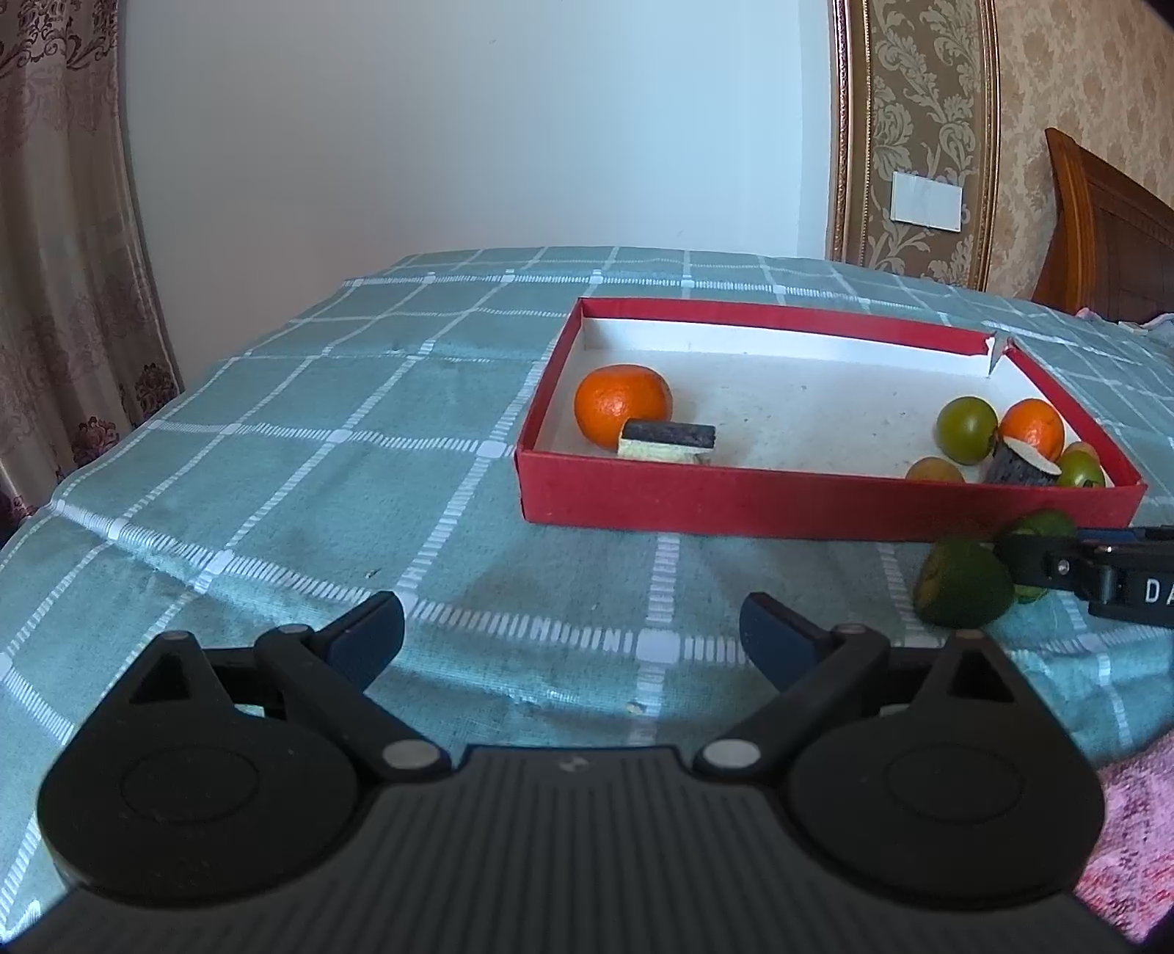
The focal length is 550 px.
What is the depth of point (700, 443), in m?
0.192
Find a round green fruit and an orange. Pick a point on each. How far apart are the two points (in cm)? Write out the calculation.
Round green fruit: at (968, 422), depth ≈ 22.0 cm
Orange: at (613, 395), depth ≈ 22.8 cm
Difference across the image ≈ 18.0 cm
Depth difference = 22.8 − 22.0 = 0.8 cm
Straight-line distance = √(difference across the image² + depth difference²) = √(18.0² + 0.8²) = 18.0 cm
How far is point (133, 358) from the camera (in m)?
0.774
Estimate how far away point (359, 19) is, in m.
0.600
